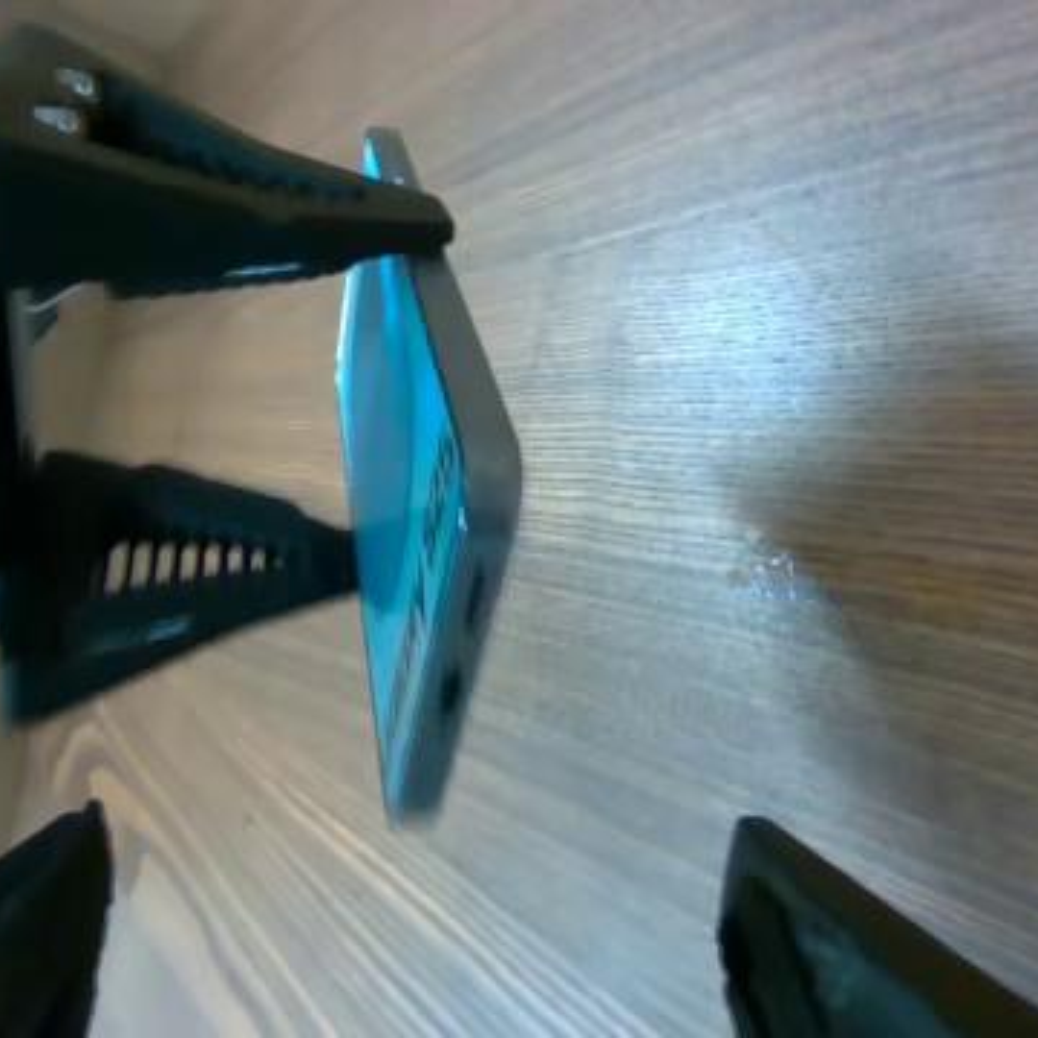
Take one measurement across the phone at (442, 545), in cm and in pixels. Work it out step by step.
True span ≈ 7.1 cm
Opposite edges: (411, 257), (461, 719)
Apparent span = √((461 − 411)² + (719 − 257)²) = 465 px
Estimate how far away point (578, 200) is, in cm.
33.5
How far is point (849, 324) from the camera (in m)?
0.24
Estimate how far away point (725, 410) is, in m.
0.27
